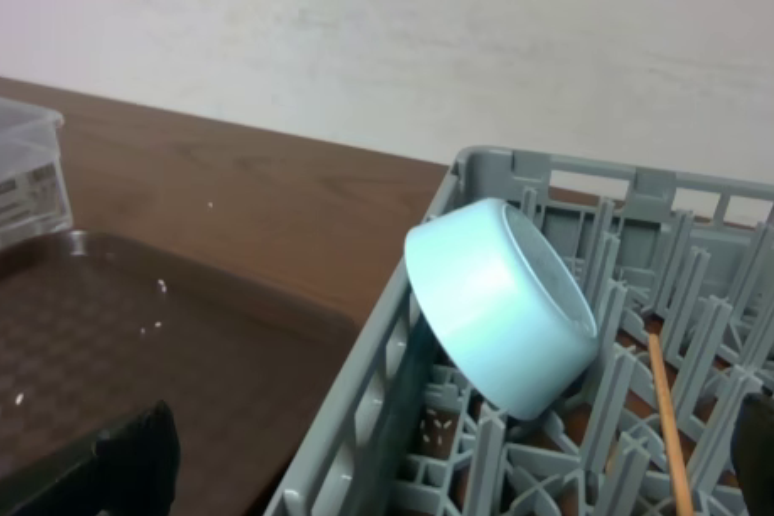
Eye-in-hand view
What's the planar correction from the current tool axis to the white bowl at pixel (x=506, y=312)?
right: 2.2 centimetres, then down: 5.5 centimetres
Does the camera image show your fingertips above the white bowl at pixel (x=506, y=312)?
no
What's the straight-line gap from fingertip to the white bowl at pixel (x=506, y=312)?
approx. 14.6 centimetres
